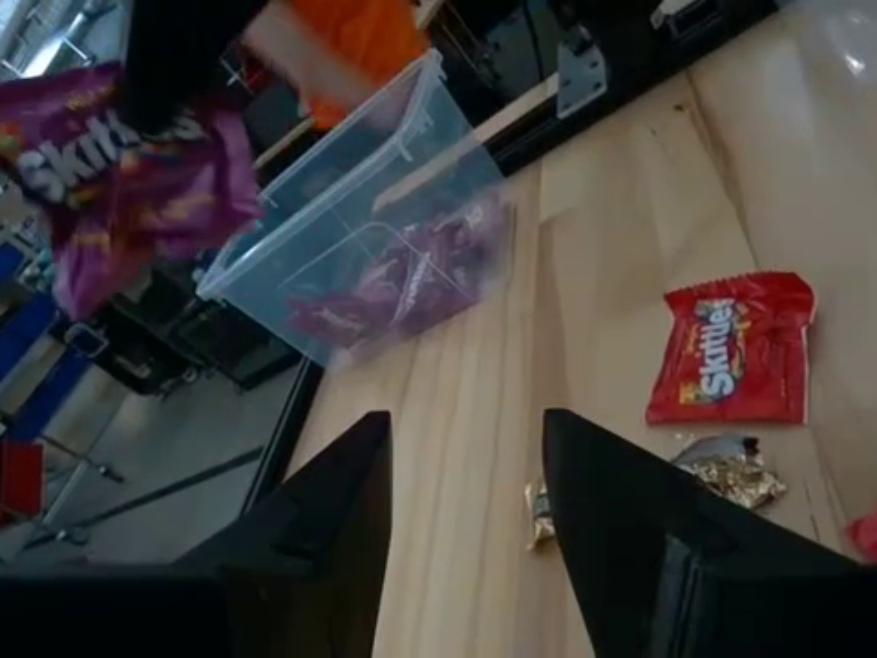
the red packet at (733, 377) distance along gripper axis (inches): 5.8
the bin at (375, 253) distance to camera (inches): 18.2
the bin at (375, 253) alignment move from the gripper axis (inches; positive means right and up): -1.4, -1.7
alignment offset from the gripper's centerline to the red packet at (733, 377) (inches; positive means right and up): +5.4, -2.1
